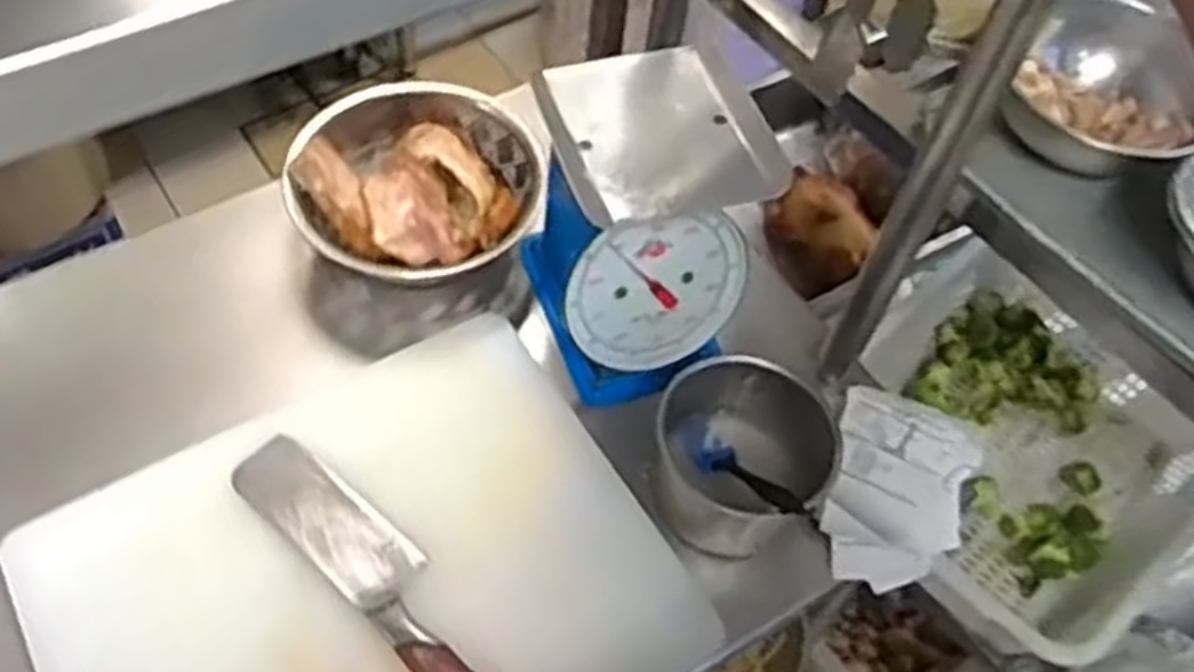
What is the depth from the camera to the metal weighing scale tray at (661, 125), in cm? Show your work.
Opposite edges: (553, 154), (764, 119)
True span parallel to the image plane ≈ 16.5 cm
Span in pixels = √((764 - 553)² + (154 - 119)²) = 214 px
Focal length ≈ 1060 px
Depth = focal length × true span / span in pixels = 1060 × 16.5 / 214 = 81.7 cm
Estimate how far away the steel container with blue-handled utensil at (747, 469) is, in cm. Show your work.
Opposite edges: (743, 355), (743, 559)
True span parallel to the image plane ≈ 16.0 cm
Span in pixels = 559 - 355 = 204 px
Depth = focal length × true span / span in pixels = 1060 × 16.0 / 204 = 83.1 cm
